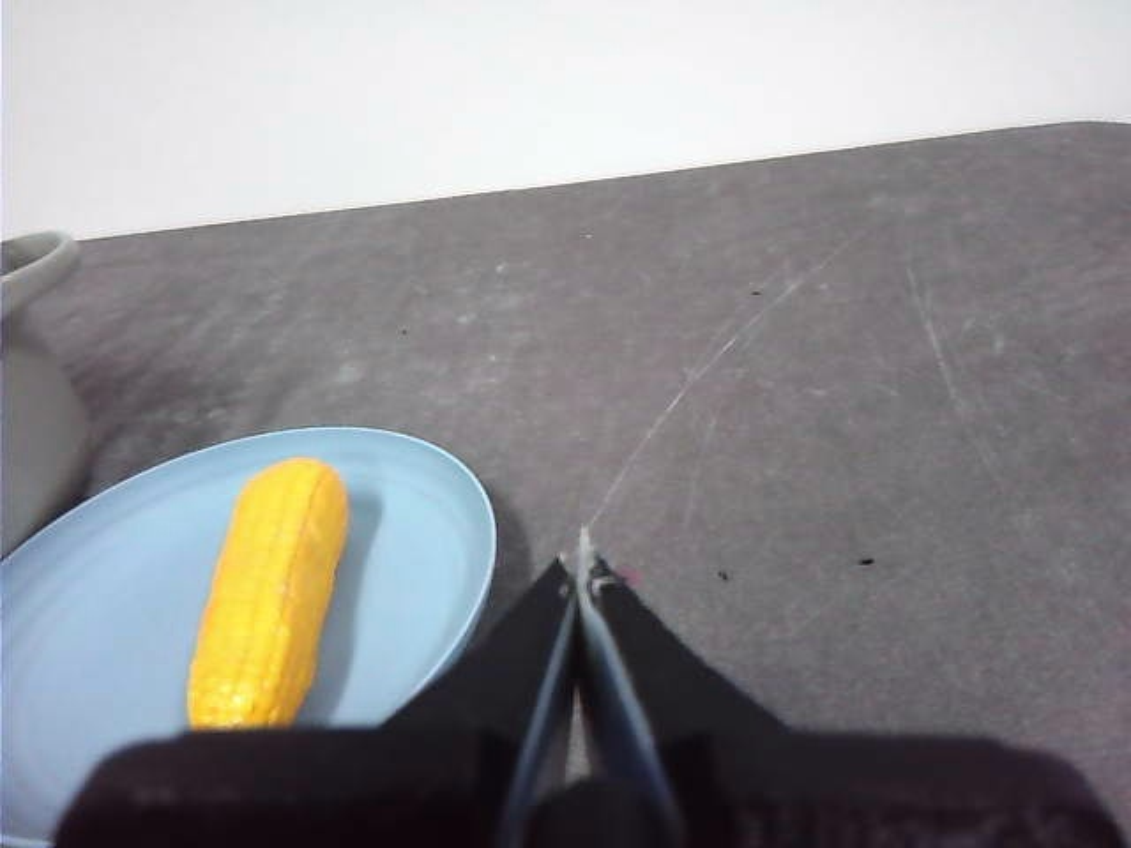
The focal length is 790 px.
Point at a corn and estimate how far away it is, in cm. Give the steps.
Location: (273, 578)
Edge pixels: (213, 584), (325, 609)
Size in pixels = √((325 − 213)² + (609 − 584)²) = 115 px
Physical size ≈ 3.8 cm
Distance from the camera = focal length × physical size ÷ size in pixels = 790 × 3.8 ÷ 115 = 26.1 cm
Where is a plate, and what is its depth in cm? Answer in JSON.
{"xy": [103, 590], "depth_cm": 32.3}
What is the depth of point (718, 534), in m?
0.319
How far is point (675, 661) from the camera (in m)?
0.093
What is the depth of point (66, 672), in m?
0.289
